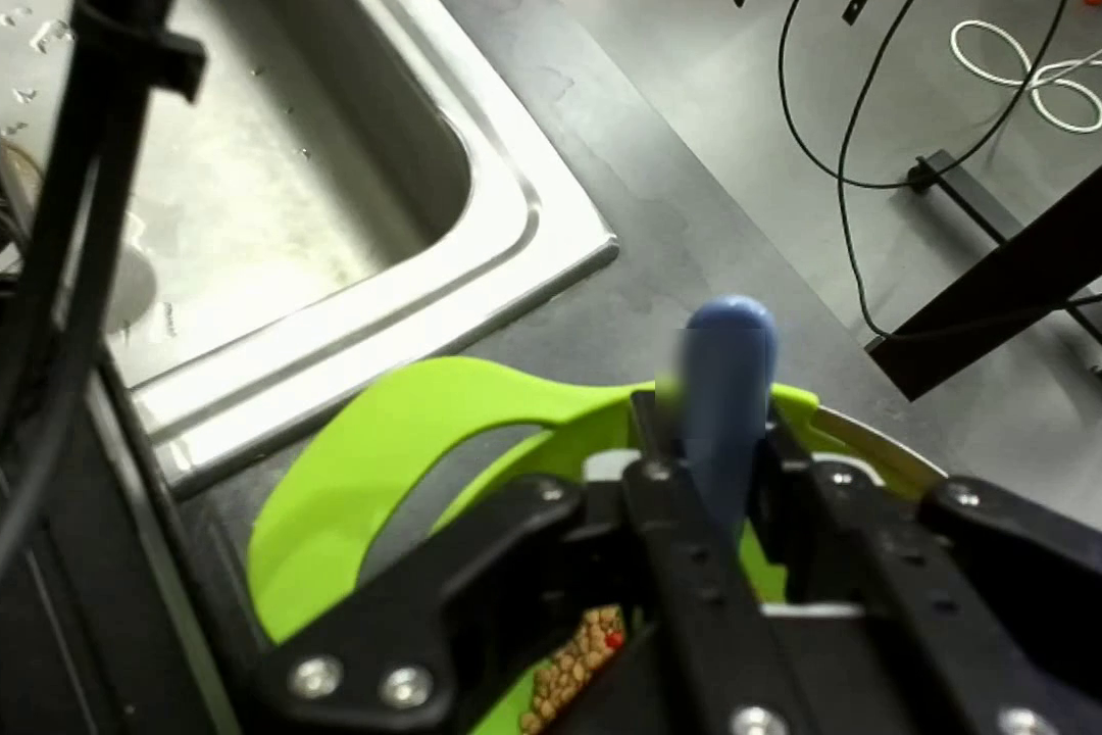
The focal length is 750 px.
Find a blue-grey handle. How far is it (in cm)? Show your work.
Location: (729, 345)
Edges: (682, 410), (765, 423)
Size in pixels = sqrt((765 - 682)**2 + (423 - 410)**2) = 84 px
Real size ~ 1.7 cm
Depth = focal length * real size / size in pixels = 750 * 1.7 / 84 = 15.2 cm
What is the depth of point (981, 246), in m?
1.559
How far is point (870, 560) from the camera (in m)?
0.097
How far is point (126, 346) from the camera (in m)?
0.407
